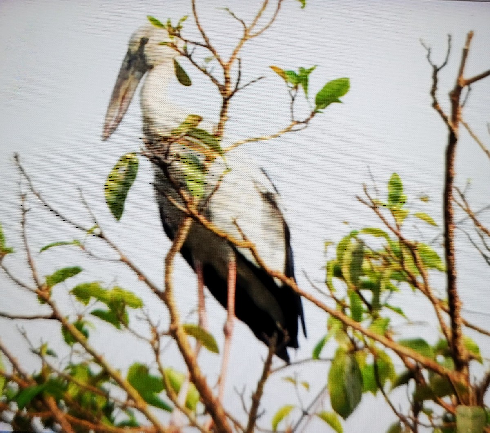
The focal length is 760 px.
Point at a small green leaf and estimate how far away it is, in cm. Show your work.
Location: (345, 383)
Opposite edges: (344, 350), (345, 418)
Size in the image = √((345 - 344)² + (418 - 350)²) = 68 px
True size ≈ 9.3 cm
Depth = focal length · true size / size in the image = 760 · 9.3 / 68 = 103.9 cm
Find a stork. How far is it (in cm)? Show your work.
Location: (223, 207)
Opposite edges: (132, 36), (287, 360)
Size in the image = √((287 - 132)² + (360 - 36)²) = 359 px
True size ≈ 65.4 cm
Depth = focal length · true size / size in the image = 760 · 65.4 / 359 = 138.5 cm
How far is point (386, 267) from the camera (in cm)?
111.3
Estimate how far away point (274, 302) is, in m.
1.424
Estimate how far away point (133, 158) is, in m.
1.080
